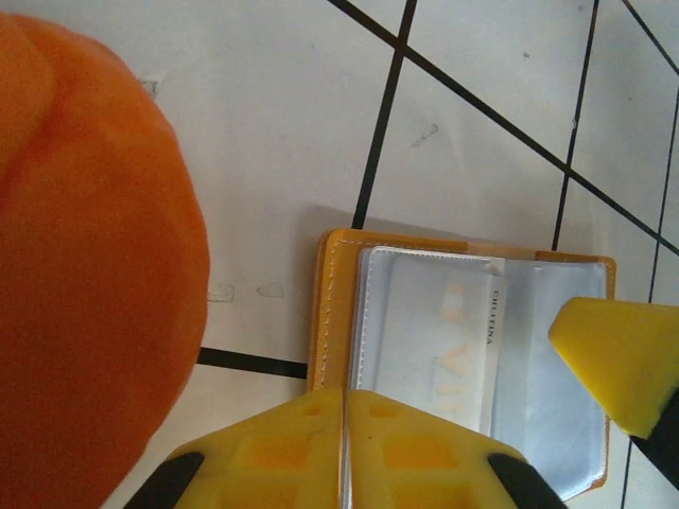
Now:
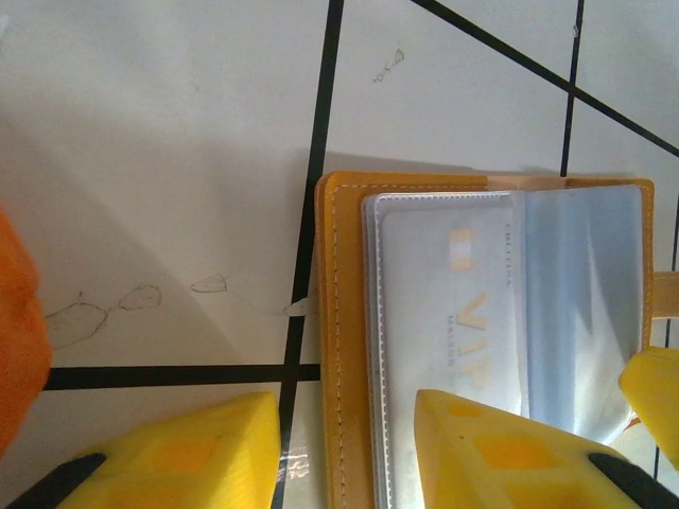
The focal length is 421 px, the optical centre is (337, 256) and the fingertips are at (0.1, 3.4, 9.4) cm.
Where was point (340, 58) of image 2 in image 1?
[389, 124]
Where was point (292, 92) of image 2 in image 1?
[351, 147]
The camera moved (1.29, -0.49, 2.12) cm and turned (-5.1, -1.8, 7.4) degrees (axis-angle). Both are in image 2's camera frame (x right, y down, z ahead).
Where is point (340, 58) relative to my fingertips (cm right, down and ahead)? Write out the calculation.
Match in image 1: (389, 124)
Lens distortion: small
With the camera's turn undone = (389, 124) rotated by (5.1, 1.8, -7.4) degrees = (384, 74)
Disparity in x = 384 - 340 = 44 px
Pixels from centre = 384 - 337 = 47 px
Depth = (focal length × move right - pixels from centre × move ahead) / disparity = (421 × 1.29 - 47 × 2.12) / 44 = (543.09 - 99.64) / 44 = 443.45 / 44 = 10.1 cm
Right of the camera = (x - centre x) × depth / focal length = (340 - 337) × 10.1 / 421 = 0.1 cm
Down from the camera = (y - centre y) × depth / focal length = (58 - 256) × 10.1 / 421 = -4.8 cm
From the fingertips = (right, down, depth) - fingertips = (0.1, -4.8, 10.1) - (0.1, 3.4, 9.4) = (0.0, -8.2, 0.7) cm
Would closing now pinch that exact spot? no
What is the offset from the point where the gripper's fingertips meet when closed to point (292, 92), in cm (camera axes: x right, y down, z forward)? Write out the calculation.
Match in image 1: (351, 147)
Lens distortion: small
With the camera's turn undone = (351, 147) rotated by (5.1, 1.8, -7.4) degrees = (348, 104)
Disparity in x = 348 - 292 = 56 px
Pixels from centre = 348 - 337 = 11 px
Depth = (focal length × move right - pixels from centre × move ahead) / disparity = (421 × 1.29 - 11 × 2.12) / 56 = (543.09 - 23.32) / 56 = 519.77 / 56 = 9.3 cm
Right of the camera = (x - centre x) × depth / focal length = (292 - 337) × 9.3 / 421 = -1.0 cm
Down from the camera = (y - centre y) × depth / focal length = (92 - 256) × 9.3 / 421 = -3.6 cm
From the fingertips = (right, down, depth) - fingertips = (-1.0, -3.6, 9.3) - (0.1, 3.4, 9.4) = (-1.1, -7.0, -0.1) cm
Would closing now pinch that exact spot? no
